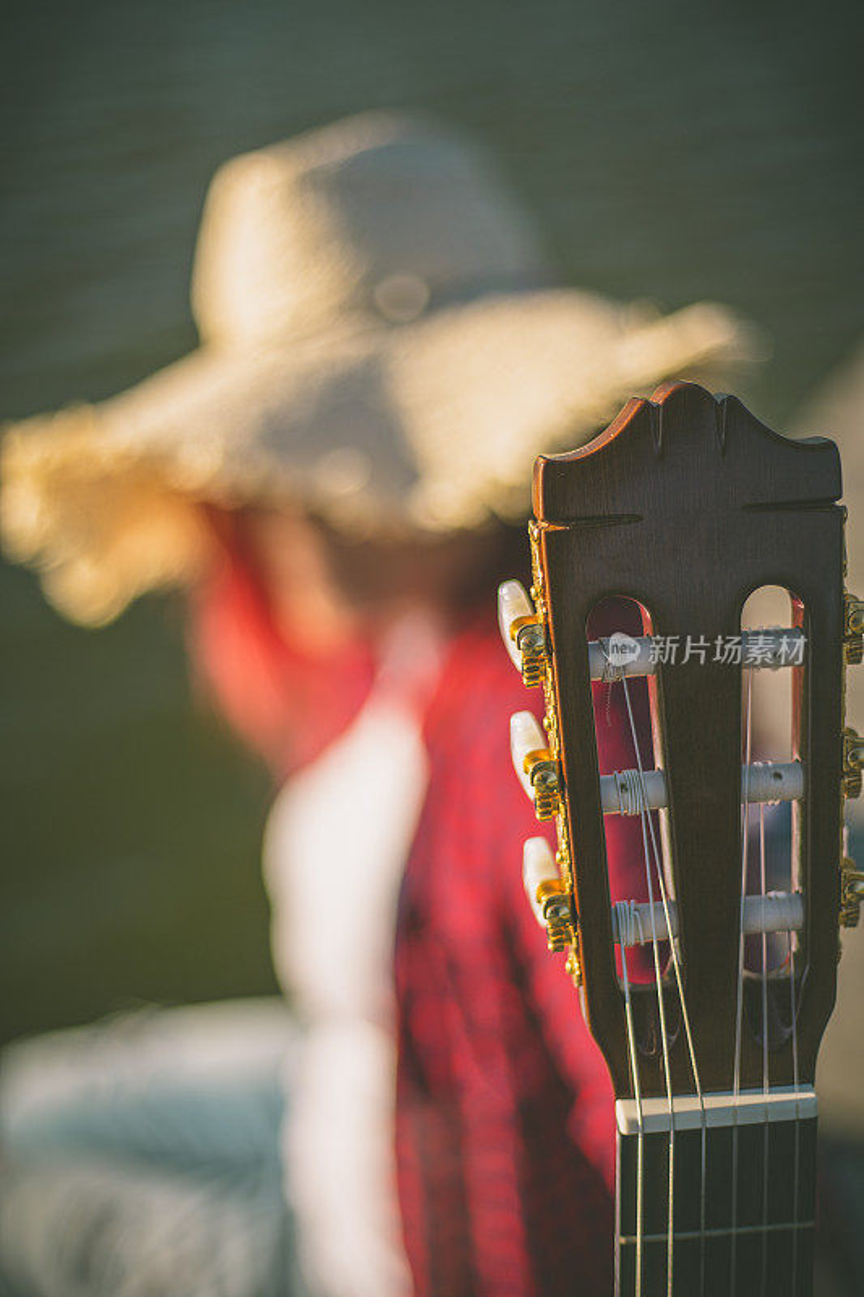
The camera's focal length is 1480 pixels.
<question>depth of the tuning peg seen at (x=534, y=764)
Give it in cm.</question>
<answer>39.9 cm</answer>
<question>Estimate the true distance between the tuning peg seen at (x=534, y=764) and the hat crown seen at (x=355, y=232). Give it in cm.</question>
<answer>34.2 cm</answer>
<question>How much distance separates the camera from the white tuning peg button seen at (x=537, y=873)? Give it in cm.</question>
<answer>41.6 cm</answer>
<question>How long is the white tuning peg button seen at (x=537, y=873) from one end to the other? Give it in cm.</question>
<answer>2.6 cm</answer>
